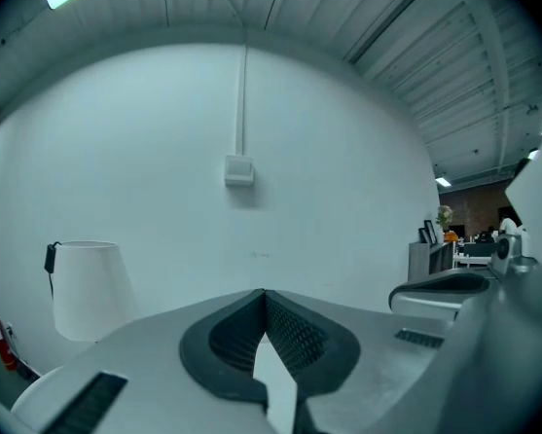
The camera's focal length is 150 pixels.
Depth-wise, of the spot at pixel 200,201 and the spot at pixel 243,100, the nearer is the spot at pixel 200,201.
The spot at pixel 161,157 appears at a camera distance of 390 mm.
The distance from the camera to the spot at pixel 229,274 comes out to 417 mm.
